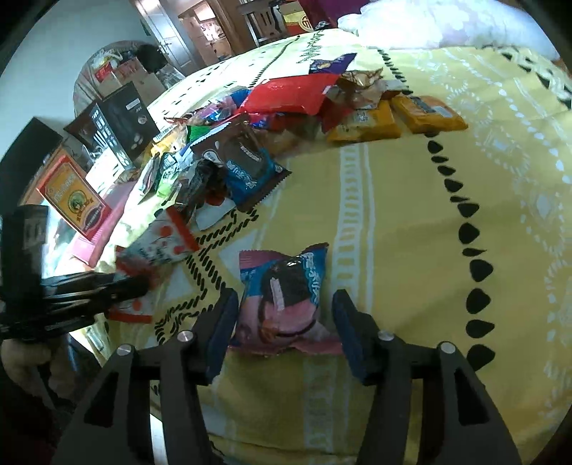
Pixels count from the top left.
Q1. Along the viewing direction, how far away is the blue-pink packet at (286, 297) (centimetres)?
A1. I'd say 10.0 centimeters.

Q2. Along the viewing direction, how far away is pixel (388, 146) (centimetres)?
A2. I'd say 18.1 centimeters.

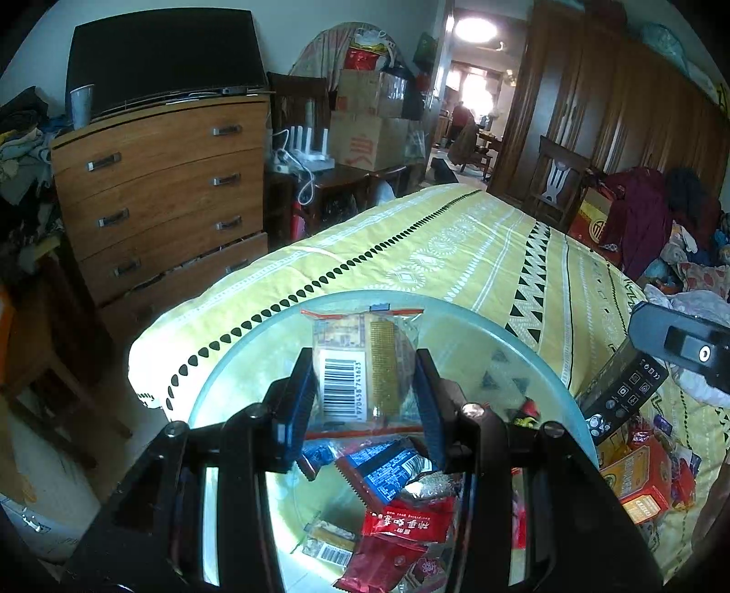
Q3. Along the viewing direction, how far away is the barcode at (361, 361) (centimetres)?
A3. I'd say 10.1 centimeters.

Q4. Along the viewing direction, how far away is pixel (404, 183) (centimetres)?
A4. I'd say 191.1 centimeters.

